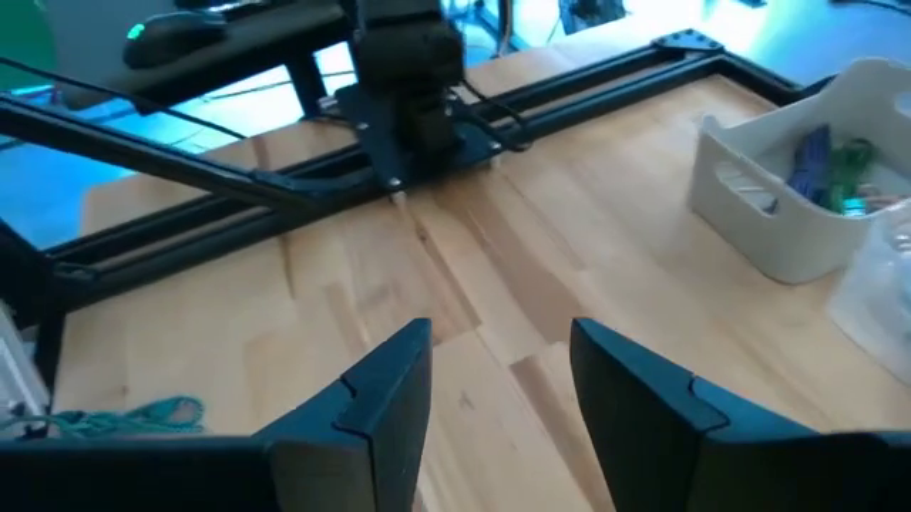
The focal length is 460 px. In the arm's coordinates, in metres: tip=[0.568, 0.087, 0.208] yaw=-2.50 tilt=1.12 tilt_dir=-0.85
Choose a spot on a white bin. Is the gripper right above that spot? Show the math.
White bin: at (799, 242)
Going straight down, the gripper lands: below the picture
Gap right in the picture ≈ 0.197 m
Gap up in the picture ≈ 0.165 m
Picture right, in the arm's axes = (cos(yaw), sin(yaw)) = (cos(-2.50), sin(-2.50)) = (-0.801, -0.598)
Picture up, in the arm's axes = (-sin(yaw), cos(yaw)) = (0.598, -0.801)
Move = gap right × picture right + gap up × picture up = 0.197 × (-0.801, -0.598) + 0.165 × (0.598, -0.801) = (-0.059, -0.250) m
Goal = tip + move = (0.568, 0.087) + (-0.059, -0.250) = (0.509, -0.163) m
Length of the move = √((-0.059)² + (-0.250)²) = 0.257 m
Lined up (within 0.02 m)? 0.257 ≥ 0.02, so no
